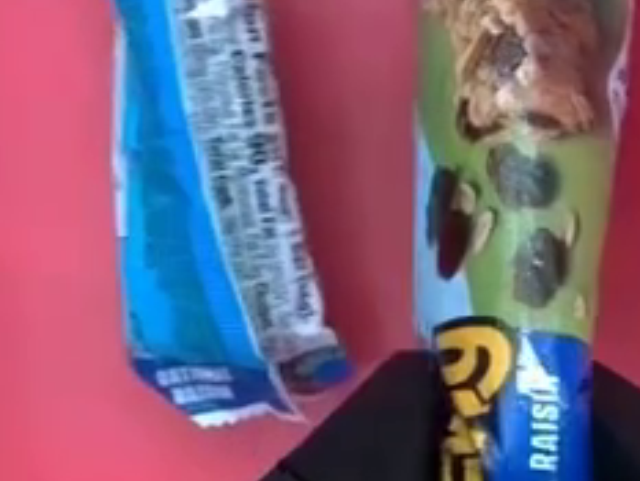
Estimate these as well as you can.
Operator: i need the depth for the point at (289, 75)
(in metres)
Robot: 0.147 m
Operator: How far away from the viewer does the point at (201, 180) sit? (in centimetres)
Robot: 12.8 cm
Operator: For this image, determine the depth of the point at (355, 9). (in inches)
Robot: 5.6 in
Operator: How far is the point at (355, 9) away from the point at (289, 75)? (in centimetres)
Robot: 1.5 cm
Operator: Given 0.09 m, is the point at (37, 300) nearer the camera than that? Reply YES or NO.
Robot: NO
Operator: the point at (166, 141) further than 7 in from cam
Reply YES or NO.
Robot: NO
